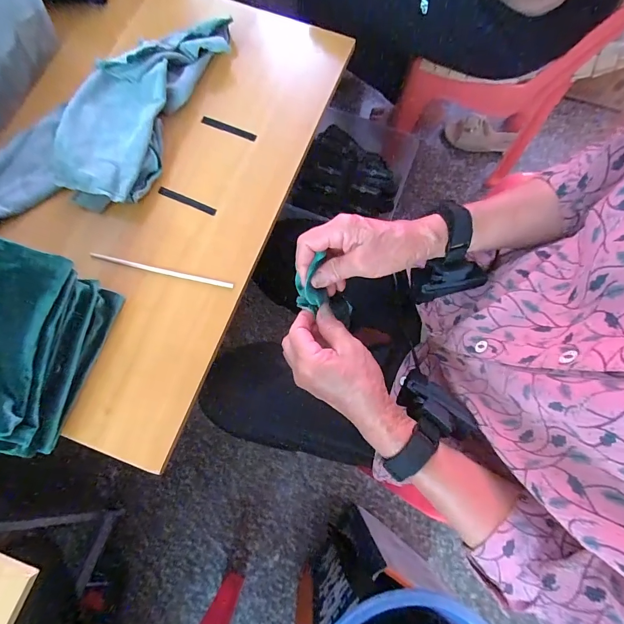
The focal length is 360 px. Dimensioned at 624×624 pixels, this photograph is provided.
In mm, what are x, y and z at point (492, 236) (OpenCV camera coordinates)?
(185, -78, 366)

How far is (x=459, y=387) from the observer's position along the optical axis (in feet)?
1.19

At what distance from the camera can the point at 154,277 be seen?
408mm

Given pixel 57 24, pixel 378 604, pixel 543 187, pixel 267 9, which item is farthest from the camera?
pixel 267 9

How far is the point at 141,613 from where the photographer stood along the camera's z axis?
28.69 inches

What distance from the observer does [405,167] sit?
834 millimetres

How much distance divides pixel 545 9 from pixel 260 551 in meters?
1.07

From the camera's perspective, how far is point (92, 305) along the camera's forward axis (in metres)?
0.36

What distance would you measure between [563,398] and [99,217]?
493 millimetres

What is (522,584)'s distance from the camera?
0.939 ft

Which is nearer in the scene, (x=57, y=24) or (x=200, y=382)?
(x=200, y=382)

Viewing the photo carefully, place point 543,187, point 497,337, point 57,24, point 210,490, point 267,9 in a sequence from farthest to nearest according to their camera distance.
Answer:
1. point 210,490
2. point 267,9
3. point 57,24
4. point 543,187
5. point 497,337

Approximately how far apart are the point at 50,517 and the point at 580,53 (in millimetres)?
1280

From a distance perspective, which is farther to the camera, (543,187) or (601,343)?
(543,187)

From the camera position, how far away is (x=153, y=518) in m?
0.78

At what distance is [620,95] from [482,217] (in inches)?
43.08

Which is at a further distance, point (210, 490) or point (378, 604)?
point (210, 490)

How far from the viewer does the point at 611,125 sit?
1.07 metres

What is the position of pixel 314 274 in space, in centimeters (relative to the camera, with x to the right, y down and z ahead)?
(0.3, -3.8, 36.2)

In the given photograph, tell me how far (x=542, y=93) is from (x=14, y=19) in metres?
0.86

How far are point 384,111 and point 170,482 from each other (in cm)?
114.1

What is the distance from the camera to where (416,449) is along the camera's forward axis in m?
0.32

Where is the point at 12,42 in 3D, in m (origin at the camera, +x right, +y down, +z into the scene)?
(-0.360, -0.324, 0.429)
